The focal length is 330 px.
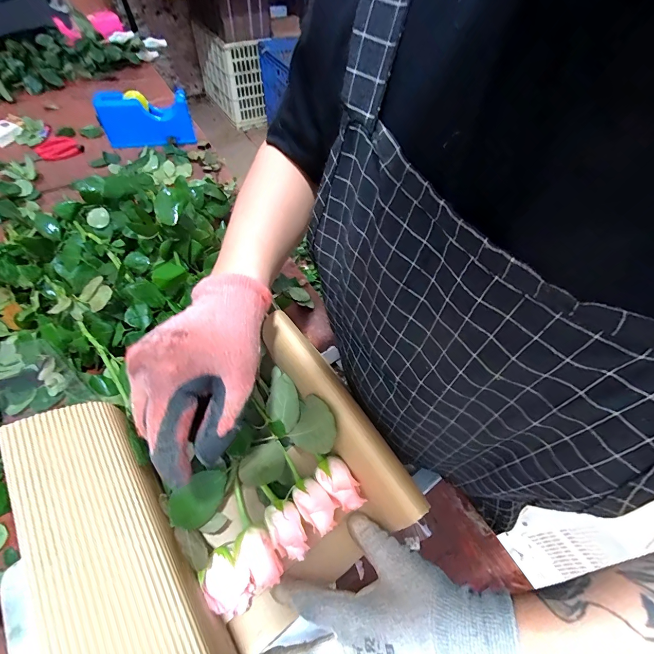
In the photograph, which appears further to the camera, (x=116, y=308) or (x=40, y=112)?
(x=40, y=112)

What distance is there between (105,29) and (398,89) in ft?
5.618

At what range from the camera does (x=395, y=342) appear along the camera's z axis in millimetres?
228

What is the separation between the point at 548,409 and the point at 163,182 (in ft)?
2.838

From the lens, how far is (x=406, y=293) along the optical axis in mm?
206

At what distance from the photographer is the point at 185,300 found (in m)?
0.391

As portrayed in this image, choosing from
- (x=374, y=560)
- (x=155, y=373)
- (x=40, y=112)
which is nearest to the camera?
(x=155, y=373)

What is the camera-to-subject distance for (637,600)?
0.663ft

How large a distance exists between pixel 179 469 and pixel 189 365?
6.7cm

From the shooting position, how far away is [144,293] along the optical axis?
0.377 m

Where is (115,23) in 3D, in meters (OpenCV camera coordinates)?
(-0.838, -1.200, 1.314)

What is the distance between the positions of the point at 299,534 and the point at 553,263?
0.857 ft

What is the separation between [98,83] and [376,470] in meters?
1.617

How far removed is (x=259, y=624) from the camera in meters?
0.262

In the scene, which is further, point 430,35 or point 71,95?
point 71,95

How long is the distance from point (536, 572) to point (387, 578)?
45.98 inches

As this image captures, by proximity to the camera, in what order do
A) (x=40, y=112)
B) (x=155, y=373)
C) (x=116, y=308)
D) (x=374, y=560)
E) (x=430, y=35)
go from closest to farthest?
1. (x=430, y=35)
2. (x=155, y=373)
3. (x=374, y=560)
4. (x=116, y=308)
5. (x=40, y=112)

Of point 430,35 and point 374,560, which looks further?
point 374,560

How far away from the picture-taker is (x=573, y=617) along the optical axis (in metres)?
0.202

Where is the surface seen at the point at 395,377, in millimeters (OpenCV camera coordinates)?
(50, 37, 240)

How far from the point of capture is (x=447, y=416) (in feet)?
0.722

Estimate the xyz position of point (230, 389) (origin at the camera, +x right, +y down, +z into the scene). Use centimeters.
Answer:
(-6.3, 4.1, 21.6)

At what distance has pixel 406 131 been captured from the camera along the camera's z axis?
0.570 ft
